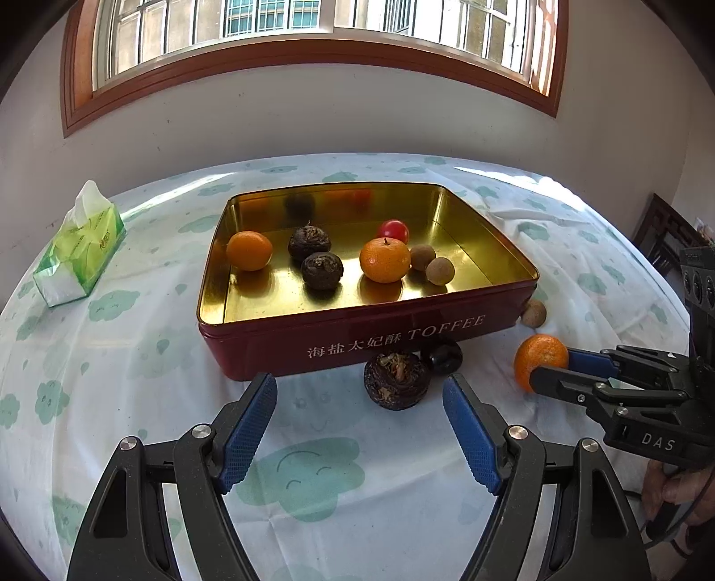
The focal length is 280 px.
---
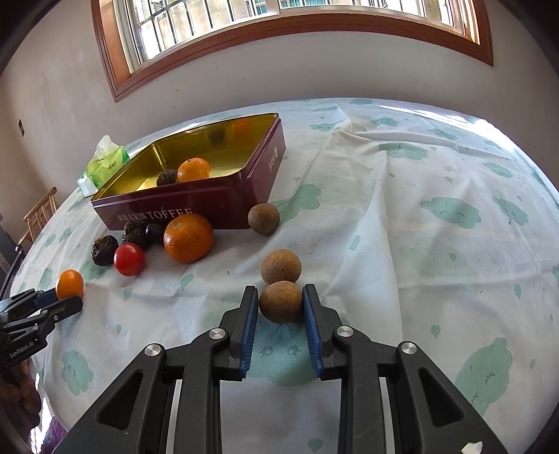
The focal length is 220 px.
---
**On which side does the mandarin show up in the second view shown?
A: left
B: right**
A

